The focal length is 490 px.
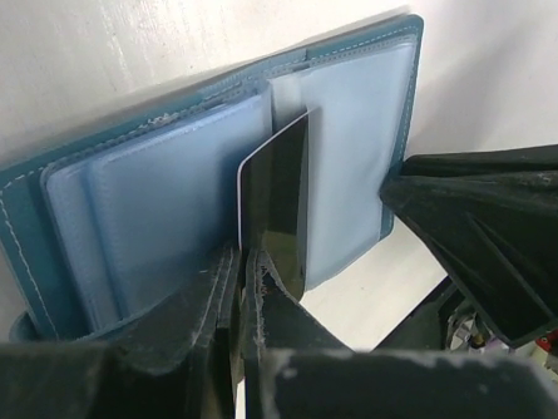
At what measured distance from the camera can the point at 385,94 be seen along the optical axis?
0.178 meters

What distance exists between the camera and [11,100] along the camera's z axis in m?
0.104

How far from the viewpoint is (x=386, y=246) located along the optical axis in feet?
0.814

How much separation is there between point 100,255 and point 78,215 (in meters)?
0.013

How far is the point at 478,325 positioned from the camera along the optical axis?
1.224 feet

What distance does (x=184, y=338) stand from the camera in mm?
79

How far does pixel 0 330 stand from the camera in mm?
126

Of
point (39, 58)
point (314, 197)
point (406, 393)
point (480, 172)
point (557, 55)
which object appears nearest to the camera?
point (406, 393)

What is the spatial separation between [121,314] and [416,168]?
0.137 meters

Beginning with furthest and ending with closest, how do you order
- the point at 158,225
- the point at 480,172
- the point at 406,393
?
1. the point at 480,172
2. the point at 158,225
3. the point at 406,393

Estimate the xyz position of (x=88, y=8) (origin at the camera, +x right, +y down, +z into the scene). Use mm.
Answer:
(-43, -45, 106)

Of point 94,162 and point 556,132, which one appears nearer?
point 94,162

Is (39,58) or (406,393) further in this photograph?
(39,58)

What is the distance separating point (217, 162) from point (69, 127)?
0.038 metres

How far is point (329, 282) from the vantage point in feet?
0.733

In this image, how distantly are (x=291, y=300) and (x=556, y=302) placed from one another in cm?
11.9

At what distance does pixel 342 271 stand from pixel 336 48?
0.108m

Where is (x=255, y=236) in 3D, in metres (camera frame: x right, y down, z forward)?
(-0.007, 0.008, 0.145)

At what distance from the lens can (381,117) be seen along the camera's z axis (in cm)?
18.2

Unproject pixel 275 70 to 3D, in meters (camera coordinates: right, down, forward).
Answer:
(-0.001, -0.040, 0.141)

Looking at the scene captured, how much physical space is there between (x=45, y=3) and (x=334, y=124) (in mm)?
93

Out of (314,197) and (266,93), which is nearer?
(266,93)

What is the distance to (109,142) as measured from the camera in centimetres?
11.3
